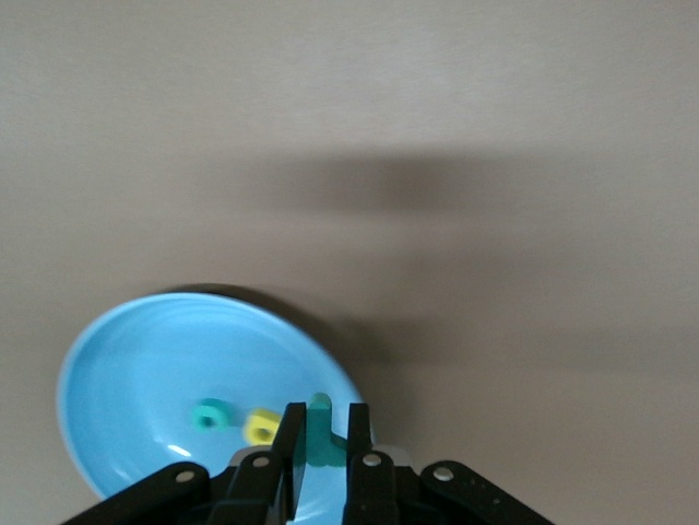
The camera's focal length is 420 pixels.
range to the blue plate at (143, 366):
271 mm
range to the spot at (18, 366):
292 mm
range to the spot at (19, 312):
277 mm
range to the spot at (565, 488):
270 mm
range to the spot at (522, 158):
211 mm
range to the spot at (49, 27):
218 mm
